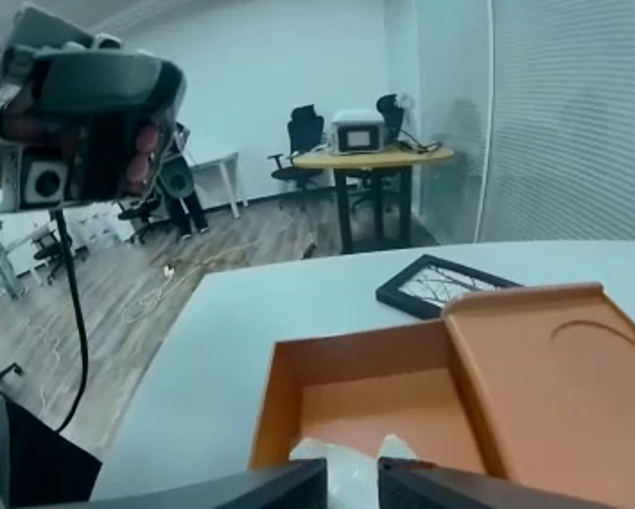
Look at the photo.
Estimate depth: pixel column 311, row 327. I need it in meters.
0.285 meters
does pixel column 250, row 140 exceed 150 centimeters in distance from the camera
Yes
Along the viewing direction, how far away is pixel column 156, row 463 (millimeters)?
164 millimeters
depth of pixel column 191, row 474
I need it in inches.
6.1 inches
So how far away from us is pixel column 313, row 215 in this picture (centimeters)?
307.1 centimeters
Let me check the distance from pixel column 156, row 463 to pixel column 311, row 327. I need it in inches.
7.7 inches
